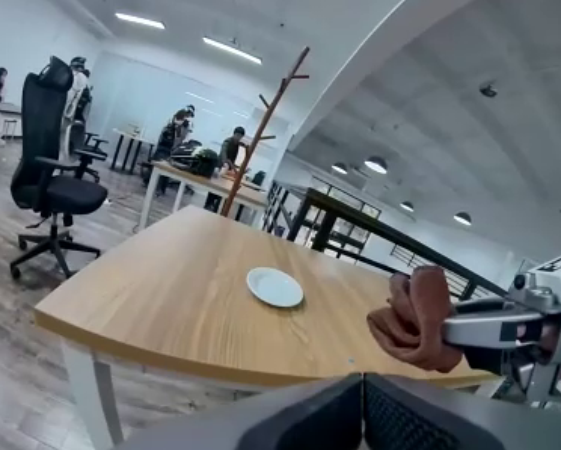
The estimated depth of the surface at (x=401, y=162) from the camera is 5.09 m.
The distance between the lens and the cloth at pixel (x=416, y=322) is 0.14 m.
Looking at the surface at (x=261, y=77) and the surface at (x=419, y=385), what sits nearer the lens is the surface at (x=419, y=385).
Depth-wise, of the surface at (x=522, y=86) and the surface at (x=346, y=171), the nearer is the surface at (x=522, y=86).
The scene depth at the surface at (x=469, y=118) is 2.63 m.
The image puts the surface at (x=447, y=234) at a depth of 4.80 m.
